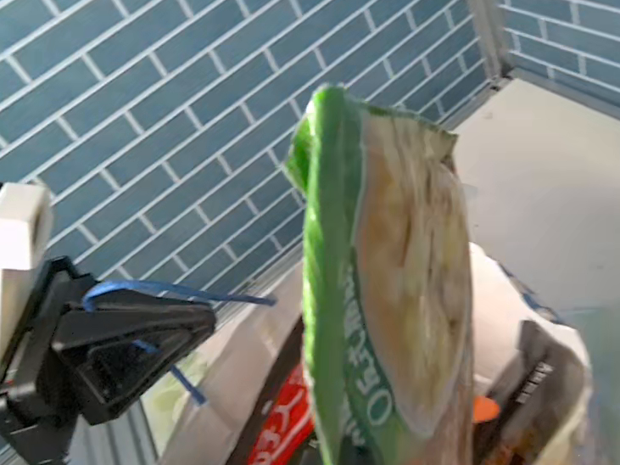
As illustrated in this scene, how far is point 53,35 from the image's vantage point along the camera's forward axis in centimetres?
61.6

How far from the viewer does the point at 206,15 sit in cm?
68.6

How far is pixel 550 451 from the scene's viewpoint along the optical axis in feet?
0.99

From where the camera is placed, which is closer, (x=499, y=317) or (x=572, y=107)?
(x=499, y=317)

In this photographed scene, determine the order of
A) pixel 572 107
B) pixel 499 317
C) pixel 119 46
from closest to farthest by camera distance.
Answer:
pixel 499 317 < pixel 119 46 < pixel 572 107

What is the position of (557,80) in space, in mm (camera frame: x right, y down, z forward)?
(377, -217, 836)

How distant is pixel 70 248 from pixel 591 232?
64.2cm

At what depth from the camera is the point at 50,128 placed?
2.185 feet

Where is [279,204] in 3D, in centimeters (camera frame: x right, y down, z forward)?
(-4.5, -4.4, 87.6)

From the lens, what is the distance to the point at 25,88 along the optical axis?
632 mm

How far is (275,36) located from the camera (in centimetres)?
74.1

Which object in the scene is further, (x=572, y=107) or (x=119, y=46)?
(x=572, y=107)

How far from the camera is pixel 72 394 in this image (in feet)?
1.10

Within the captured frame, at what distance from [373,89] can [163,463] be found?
62.5cm

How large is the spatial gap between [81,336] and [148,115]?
1.461 feet

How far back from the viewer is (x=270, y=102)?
0.79m

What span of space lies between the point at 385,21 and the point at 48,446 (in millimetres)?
670

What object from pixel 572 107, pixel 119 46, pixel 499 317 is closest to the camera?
pixel 499 317

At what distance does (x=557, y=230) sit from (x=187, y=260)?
0.50 metres

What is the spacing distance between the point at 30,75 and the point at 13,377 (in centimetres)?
41.9

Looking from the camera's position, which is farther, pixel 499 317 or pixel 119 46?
pixel 119 46

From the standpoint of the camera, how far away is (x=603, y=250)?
644 mm

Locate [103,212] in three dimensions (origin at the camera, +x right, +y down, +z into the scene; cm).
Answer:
(-26.7, -2.8, 75.0)
